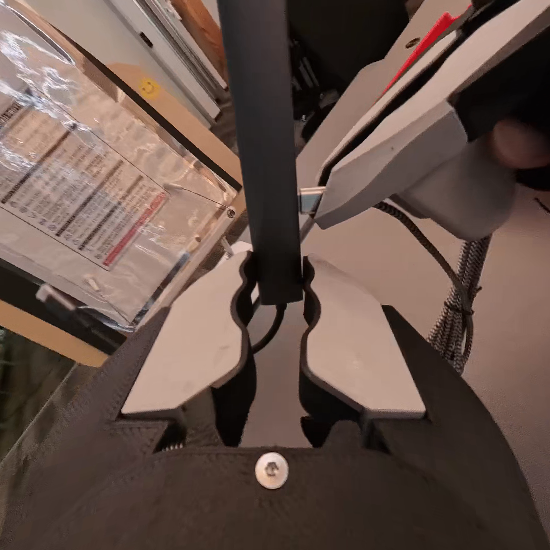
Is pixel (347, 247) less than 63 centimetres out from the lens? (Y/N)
Y
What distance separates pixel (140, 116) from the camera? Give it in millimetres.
354 millimetres
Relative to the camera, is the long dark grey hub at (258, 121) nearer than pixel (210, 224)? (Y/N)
Y
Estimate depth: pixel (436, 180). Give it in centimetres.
9.6 centimetres
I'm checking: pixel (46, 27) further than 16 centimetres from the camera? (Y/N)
Y
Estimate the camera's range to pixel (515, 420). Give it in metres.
0.223 metres
